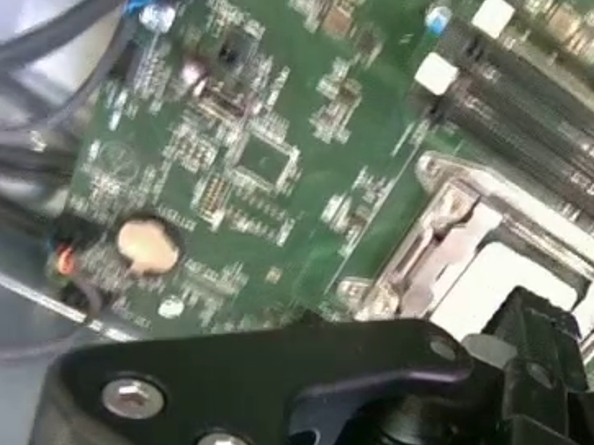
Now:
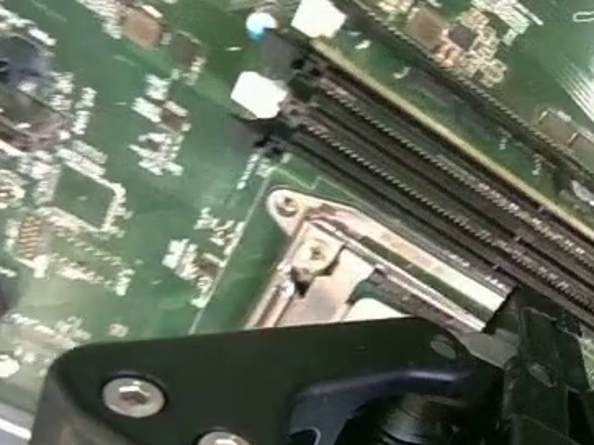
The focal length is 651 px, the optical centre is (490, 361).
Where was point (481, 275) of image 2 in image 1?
[586, 226]
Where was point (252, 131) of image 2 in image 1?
[426, 104]
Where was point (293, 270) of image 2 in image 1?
[432, 222]
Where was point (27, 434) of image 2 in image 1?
hidden
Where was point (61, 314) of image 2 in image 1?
[227, 261]
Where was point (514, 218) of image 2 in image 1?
out of view
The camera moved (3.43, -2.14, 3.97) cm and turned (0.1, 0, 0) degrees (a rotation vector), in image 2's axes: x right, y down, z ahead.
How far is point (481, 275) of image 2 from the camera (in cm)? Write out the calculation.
In image 1: (586, 226)
Lens distortion: small
Without the rotation = (586, 226) rotated by (-0.1, 0, 0) degrees = (586, 227)
Disparity in x = 586 - 481 = 105 px
Pixels from centre = 586 - 490 = 96 px
Depth = (focal length × move right - pixels from centre × move ahead) / disparity = (651 × 3.43 - 96 × 3.97) / 105 = (2232.93 - 381.12) / 105 = 1851.81 / 105 = 17.6 cm
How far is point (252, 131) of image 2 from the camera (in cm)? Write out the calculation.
In image 1: (426, 104)
Lens distortion: small
Without the rotation = (426, 104) rotated by (-0.1, 0, 0) degrees = (426, 105)
Disparity in x = 426 - 252 = 174 px
Pixels from centre = 426 - 490 = -64 px
Depth = (focal length × move right - pixels from centre × move ahead) / disparity = (651 × 3.43 - (-64) × 3.97) / 174 = (2232.93 - (-254.08)) / 174 = 2487.01 / 174 = 14.3 cm
